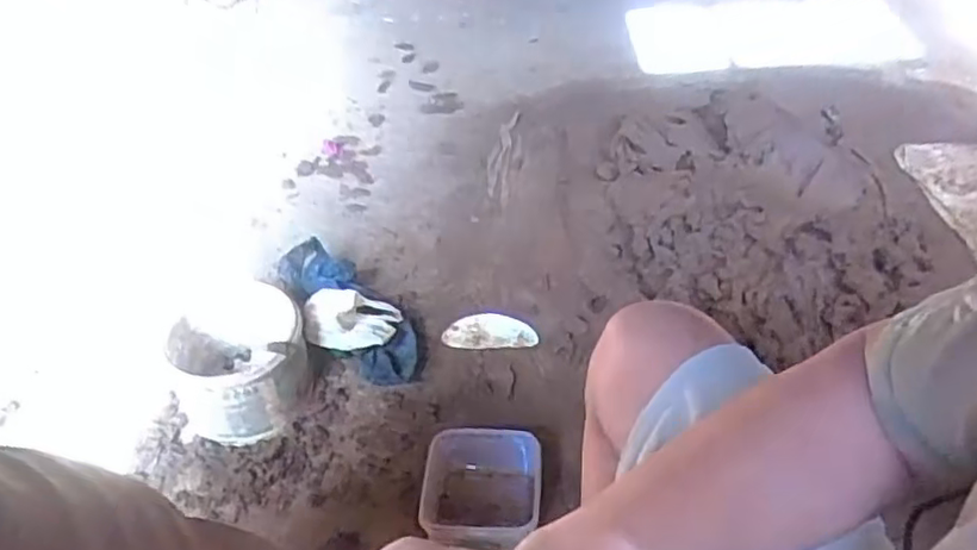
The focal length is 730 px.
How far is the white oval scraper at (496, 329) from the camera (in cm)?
108.9
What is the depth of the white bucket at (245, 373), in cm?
98.5
